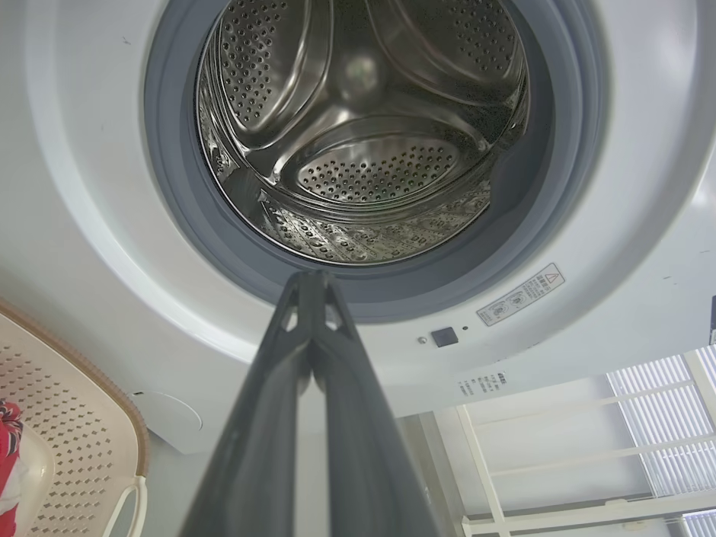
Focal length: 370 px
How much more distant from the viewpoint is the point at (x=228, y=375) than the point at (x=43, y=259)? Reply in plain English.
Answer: My estimate is 3.5 in.
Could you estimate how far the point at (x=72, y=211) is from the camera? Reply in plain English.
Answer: Depth: 12.3 in.
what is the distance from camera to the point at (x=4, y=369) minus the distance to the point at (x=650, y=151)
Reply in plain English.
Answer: My estimate is 2.7 in.
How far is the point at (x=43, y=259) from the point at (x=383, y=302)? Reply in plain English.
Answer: Somewhere around 13.7 in.
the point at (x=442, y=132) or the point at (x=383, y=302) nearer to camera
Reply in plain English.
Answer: Looks like the point at (x=383, y=302).
